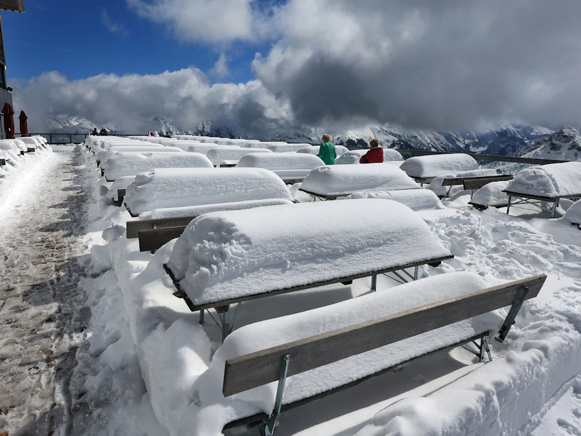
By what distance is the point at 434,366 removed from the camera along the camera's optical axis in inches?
122

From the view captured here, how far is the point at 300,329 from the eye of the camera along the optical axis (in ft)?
7.46

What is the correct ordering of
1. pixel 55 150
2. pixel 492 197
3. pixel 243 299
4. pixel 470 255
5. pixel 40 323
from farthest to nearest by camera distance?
pixel 55 150
pixel 492 197
pixel 470 255
pixel 40 323
pixel 243 299

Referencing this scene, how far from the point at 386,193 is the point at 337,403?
505 centimetres

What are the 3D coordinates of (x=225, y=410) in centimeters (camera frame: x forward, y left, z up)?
(204, 37, -109)

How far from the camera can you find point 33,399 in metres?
2.63

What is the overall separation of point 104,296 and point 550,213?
850cm

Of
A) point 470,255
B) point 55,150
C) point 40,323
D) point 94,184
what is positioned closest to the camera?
point 40,323

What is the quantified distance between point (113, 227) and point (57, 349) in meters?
2.60

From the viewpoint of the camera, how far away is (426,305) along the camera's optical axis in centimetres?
254

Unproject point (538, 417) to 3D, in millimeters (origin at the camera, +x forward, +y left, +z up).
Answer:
(2823, -1816, -1473)

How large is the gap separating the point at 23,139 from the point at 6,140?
693 cm

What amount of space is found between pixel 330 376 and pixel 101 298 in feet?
9.79

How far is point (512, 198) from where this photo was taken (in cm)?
894

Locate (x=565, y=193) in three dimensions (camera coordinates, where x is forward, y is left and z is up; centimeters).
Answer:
(769, -546, 49)

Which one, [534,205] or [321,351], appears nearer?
[321,351]

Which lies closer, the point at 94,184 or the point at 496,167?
the point at 94,184

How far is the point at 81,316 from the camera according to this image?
3.72 m

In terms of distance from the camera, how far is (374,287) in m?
4.25

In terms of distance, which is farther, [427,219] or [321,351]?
[427,219]

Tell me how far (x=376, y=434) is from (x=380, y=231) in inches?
71.8

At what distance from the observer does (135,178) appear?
19.5 ft

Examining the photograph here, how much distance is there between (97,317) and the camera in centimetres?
368
